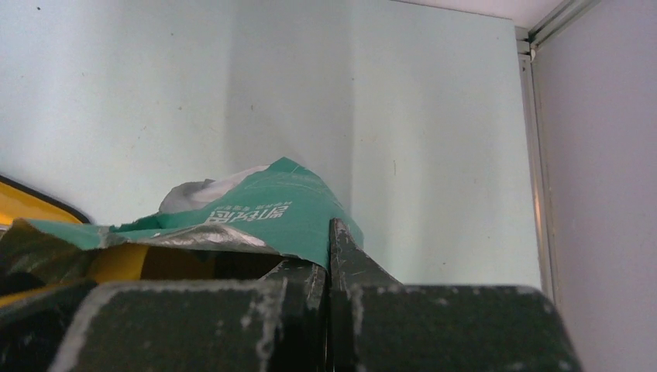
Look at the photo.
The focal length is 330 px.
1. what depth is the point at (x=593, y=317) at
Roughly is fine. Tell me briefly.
The distance from the camera to the point at (x=593, y=317) is 52cm.
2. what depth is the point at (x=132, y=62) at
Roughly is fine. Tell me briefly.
The distance from the camera to the point at (x=132, y=62) is 50cm.
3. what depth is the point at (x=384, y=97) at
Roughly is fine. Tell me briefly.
The distance from the camera to the point at (x=384, y=97) is 55cm.
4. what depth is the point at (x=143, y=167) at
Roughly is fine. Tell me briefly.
The distance from the camera to the point at (x=143, y=167) is 47cm.
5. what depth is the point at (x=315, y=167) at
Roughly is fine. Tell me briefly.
The distance from the camera to the point at (x=315, y=167) is 51cm.
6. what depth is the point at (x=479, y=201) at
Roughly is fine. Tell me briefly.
The distance from the camera to the point at (x=479, y=201) is 54cm.
